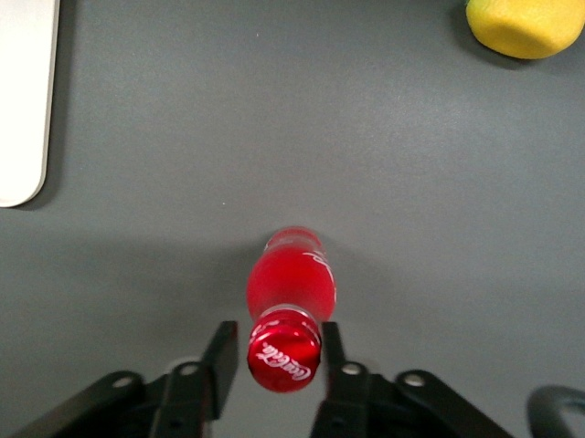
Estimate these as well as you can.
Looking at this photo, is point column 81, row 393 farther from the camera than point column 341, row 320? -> No.
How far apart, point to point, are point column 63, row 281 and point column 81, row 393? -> Best guess: 10.0 inches.
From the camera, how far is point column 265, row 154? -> Somewhere near 11.8 inches.
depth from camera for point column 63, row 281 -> Looks like 12.2 inches.
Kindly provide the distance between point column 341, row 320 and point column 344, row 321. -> I'd say 0.1 inches.
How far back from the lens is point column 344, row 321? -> 12.5 inches from the camera.
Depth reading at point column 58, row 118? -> Somewhere near 11.6 inches.
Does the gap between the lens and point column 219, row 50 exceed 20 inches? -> No.
